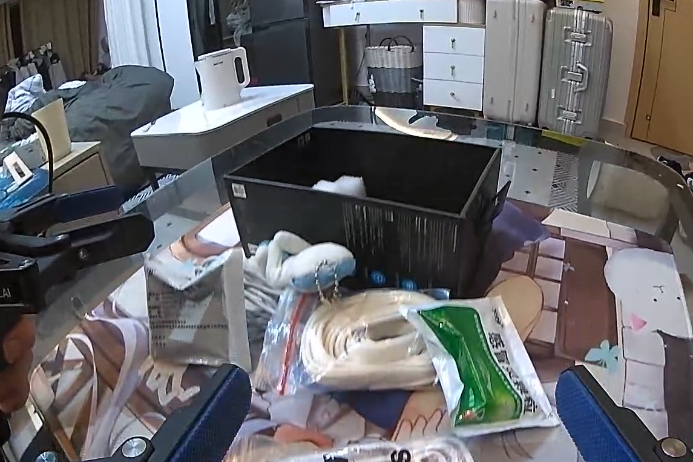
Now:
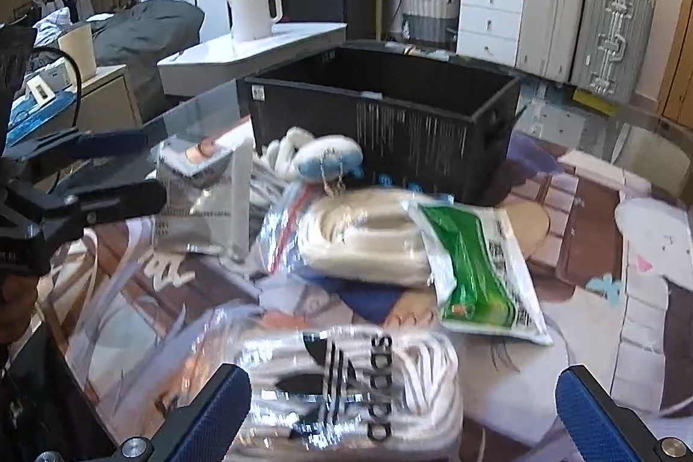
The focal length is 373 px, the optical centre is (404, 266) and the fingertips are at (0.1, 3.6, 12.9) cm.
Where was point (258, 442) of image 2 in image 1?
out of view
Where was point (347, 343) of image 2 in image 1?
[367, 460]
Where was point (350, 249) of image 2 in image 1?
[355, 362]
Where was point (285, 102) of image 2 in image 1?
[267, 199]
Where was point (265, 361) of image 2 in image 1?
out of view
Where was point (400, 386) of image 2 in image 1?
out of view
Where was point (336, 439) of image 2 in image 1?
out of view
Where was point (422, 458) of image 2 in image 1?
out of view
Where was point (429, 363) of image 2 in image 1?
out of view
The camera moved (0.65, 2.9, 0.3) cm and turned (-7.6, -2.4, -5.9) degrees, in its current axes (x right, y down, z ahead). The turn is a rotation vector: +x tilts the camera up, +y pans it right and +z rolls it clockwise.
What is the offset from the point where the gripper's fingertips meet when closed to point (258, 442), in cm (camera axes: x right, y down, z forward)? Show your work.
Match in image 1: out of view, so can't triangulate
Depth ≈ 11.9 cm
Right of the camera ≈ -5.4 cm
Down from the camera ≈ 6.5 cm
From the fingertips = (right, down, depth) − fingertips = (-5.4, 6.5, 11.9) − (0.1, 3.6, 12.9) = (-5.5, 2.9, -1.0) cm
Would the fingertips close on that exact spot? no
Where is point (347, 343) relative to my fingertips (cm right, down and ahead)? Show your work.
Match in image 1: (367, 460)
Lens distortion: too large to triangulate
Depth ≈ 14.6 cm
Right of the camera = (x − centre x) × depth ÷ focal length = (347 − 404) × 14.6 ÷ 373 = -2.2 cm
Down from the camera = (y − centre y) × depth ÷ focal length = (343 − 266) × 14.6 ÷ 373 = 3.0 cm
From the fingertips = (right, down, depth) − fingertips = (-2.2, 3.0, 14.6) − (0.1, 3.6, 12.9) = (-2.3, -0.6, 1.7) cm
Would the fingertips close on that exact spot? no
